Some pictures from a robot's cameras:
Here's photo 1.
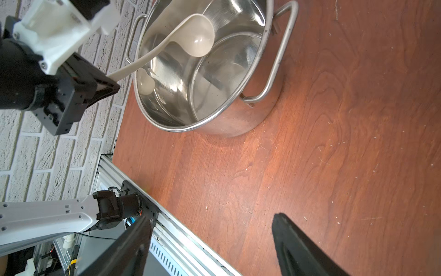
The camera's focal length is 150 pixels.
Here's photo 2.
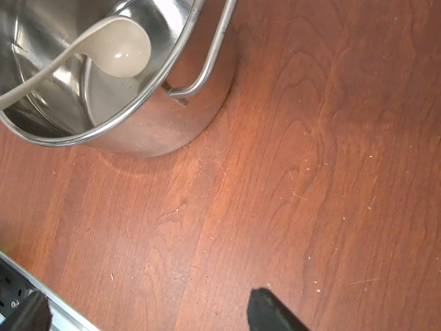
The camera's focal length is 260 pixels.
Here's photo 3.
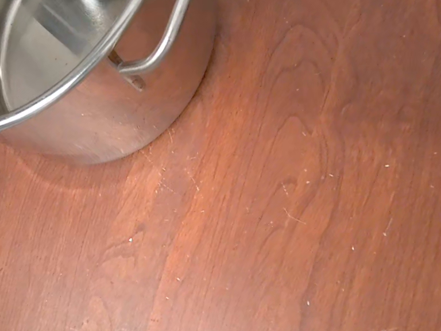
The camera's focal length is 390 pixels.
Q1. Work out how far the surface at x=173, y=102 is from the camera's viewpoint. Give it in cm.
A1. 31.8 cm

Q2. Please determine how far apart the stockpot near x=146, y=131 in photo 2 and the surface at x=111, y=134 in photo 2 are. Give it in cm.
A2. 3.8 cm

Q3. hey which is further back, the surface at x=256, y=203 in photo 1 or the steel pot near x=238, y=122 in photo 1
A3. The surface at x=256, y=203 in photo 1

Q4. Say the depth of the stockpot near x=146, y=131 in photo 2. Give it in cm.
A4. 24.4 cm

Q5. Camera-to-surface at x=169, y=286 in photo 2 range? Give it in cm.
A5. 33.5 cm

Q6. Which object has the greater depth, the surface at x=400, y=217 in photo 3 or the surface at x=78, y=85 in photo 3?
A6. The surface at x=400, y=217 in photo 3

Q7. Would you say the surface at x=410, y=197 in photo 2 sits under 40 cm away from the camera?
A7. Yes

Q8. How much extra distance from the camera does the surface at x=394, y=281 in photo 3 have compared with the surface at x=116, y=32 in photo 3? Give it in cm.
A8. 12.5 cm

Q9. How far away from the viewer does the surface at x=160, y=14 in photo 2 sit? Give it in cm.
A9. 35.7 cm

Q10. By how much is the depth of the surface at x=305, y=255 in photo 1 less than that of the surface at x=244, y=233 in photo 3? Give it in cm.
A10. 26.5 cm

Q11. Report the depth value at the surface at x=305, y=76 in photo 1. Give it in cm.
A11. 29.7 cm

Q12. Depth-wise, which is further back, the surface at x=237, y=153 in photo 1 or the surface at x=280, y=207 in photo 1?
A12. The surface at x=237, y=153 in photo 1

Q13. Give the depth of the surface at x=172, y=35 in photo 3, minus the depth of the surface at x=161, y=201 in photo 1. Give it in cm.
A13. -27.2 cm

